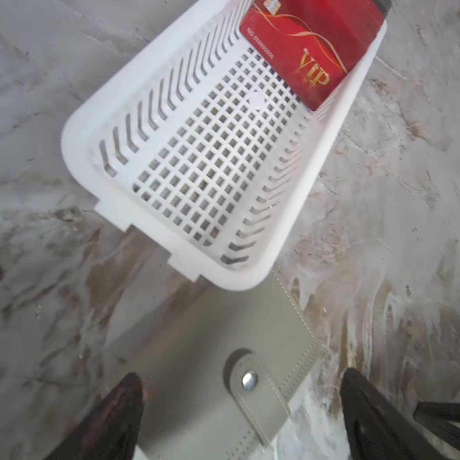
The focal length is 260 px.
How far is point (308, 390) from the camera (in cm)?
16.8
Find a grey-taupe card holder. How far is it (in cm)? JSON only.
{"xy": [223, 365], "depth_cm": 14.3}
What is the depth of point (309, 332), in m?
0.174
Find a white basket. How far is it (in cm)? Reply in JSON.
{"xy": [197, 163], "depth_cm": 16.2}
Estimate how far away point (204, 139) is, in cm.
16.8
